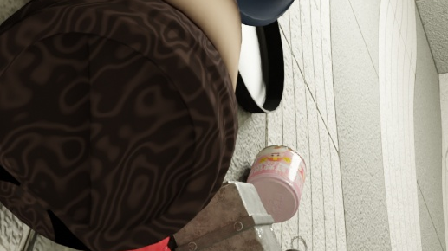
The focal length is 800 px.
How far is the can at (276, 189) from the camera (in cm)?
95.7
